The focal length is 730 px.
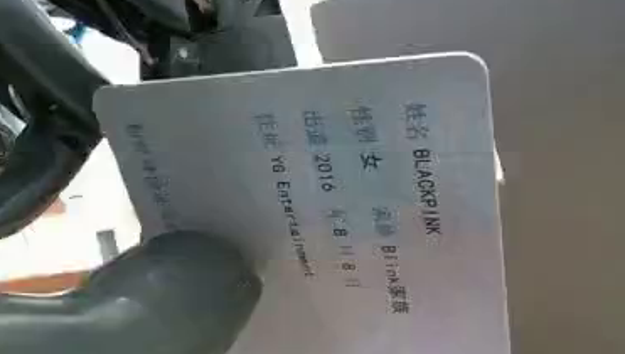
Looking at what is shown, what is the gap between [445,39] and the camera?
38.7 cm

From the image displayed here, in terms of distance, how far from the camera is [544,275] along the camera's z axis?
39.7 cm

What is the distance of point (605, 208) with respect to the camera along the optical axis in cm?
38.1

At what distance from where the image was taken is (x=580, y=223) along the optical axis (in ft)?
1.266

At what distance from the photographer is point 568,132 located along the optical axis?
37.9 cm

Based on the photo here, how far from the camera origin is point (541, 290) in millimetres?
399

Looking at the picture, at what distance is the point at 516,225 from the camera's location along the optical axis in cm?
39.5

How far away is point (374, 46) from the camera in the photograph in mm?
399

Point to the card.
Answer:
(337, 272)
